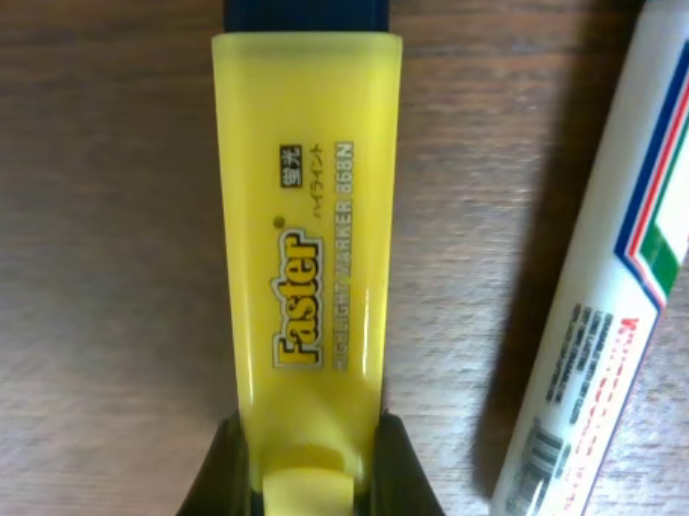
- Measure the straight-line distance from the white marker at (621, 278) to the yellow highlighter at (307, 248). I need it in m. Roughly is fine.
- Close to 0.05 metres.
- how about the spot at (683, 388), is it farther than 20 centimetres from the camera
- No
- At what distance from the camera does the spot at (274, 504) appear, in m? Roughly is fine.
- Its depth is about 0.08 metres.
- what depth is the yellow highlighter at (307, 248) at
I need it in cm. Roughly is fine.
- About 7 centimetres.
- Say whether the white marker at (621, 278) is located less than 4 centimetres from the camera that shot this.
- No
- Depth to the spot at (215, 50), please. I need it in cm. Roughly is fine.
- About 6 centimetres.
